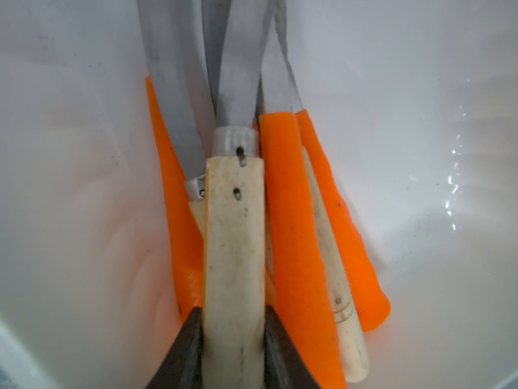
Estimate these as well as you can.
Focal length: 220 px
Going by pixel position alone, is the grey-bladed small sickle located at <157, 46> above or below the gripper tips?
The grey-bladed small sickle located at <157, 46> appears above the gripper tips in the frame.
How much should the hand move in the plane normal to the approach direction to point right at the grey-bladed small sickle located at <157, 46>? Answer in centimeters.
In the gripper's own frame, pointing the fingers straight at the grey-bladed small sickle located at <157, 46> calls for a shift of 2.9 centimeters to the left and 9.8 centimeters up.
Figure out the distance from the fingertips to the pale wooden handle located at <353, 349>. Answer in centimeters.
Around 7.2 centimeters to the pale wooden handle located at <353, 349>.
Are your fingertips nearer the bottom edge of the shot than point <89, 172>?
Yes.
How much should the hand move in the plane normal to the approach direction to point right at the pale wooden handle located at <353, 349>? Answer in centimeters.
The alignment correction needed for the pale wooden handle located at <353, 349> in the gripper's own frame is 6.4 centimeters to the right and 3.3 centimeters down.
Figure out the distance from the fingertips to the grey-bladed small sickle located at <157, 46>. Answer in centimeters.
Around 10.8 centimeters to the grey-bladed small sickle located at <157, 46>.
